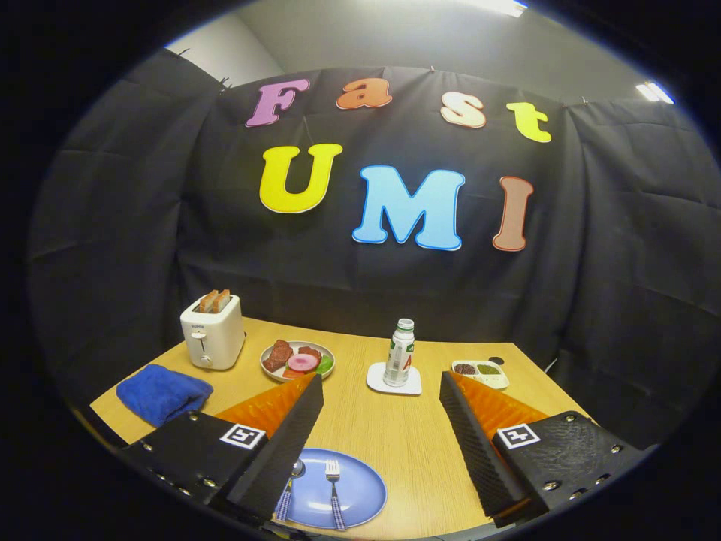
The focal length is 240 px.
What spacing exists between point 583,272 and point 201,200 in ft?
4.919

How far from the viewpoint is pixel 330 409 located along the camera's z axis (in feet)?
1.357

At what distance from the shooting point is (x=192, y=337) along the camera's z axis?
1.399 ft

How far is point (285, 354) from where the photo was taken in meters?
0.549

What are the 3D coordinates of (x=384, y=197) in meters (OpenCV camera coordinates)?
(0.070, -0.254, 0.698)

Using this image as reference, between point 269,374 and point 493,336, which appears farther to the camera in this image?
point 493,336

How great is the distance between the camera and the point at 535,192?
24.03 inches

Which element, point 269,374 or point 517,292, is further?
point 517,292

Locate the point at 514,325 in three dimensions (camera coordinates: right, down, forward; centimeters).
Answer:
(56.0, 23.5, 73.4)

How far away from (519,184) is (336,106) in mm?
695

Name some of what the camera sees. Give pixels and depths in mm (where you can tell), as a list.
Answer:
- white toaster [212,332]: 437 mm
- small divided dish [479,373]: 557 mm
- blue cloth [164,393]
- blue plate [359,492]
- spoon [289,485]
- wooden tabletop [388,435]: 344 mm

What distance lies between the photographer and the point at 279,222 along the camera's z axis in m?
0.764

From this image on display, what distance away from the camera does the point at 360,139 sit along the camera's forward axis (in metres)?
0.670

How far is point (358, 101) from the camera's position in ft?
2.084

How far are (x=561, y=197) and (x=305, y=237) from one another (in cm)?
90.7

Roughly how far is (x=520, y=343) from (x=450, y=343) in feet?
0.957

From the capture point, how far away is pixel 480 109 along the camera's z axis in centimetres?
57.3

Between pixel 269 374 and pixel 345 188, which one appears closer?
pixel 269 374
